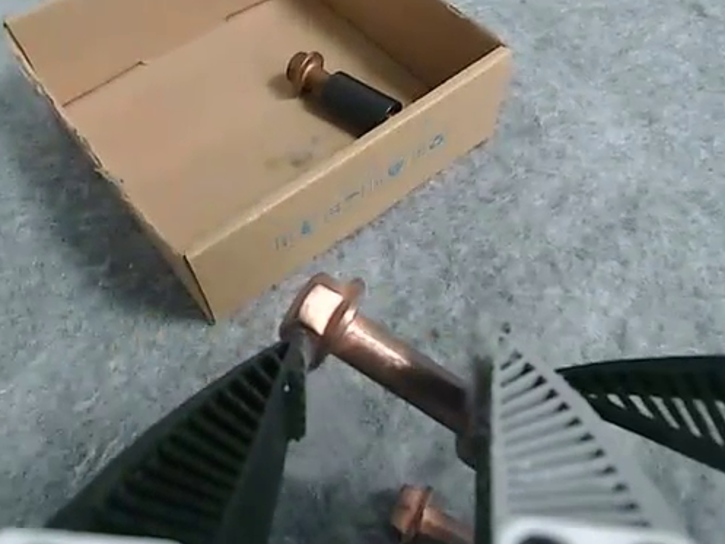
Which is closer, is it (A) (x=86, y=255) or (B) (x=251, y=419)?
(B) (x=251, y=419)

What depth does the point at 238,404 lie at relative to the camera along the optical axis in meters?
0.11

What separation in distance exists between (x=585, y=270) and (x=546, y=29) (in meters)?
0.14

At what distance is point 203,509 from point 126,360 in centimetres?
17.2

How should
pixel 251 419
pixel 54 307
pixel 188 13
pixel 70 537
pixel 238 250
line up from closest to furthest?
pixel 70 537, pixel 251 419, pixel 238 250, pixel 54 307, pixel 188 13

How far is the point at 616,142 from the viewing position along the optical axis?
0.29m

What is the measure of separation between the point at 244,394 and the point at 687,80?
280 millimetres

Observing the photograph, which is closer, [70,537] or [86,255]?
[70,537]

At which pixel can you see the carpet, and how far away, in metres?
[635,117], 0.296 metres

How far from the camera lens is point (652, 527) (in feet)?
0.26

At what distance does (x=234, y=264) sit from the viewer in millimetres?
230

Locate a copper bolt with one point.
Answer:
(380, 349)

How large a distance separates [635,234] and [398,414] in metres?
0.12

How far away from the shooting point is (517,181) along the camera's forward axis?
279 mm

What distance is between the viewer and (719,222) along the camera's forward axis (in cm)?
26.8

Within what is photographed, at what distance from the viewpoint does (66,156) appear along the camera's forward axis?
0.960 feet

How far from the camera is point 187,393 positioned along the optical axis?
23.7cm

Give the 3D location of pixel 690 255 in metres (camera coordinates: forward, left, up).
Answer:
(0.261, -0.127, 0.006)

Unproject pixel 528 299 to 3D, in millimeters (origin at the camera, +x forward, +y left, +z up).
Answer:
(252, -63, -10)
